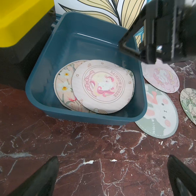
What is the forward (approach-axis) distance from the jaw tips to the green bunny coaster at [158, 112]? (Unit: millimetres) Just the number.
227
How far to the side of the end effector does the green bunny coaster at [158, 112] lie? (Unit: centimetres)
right by 14.4
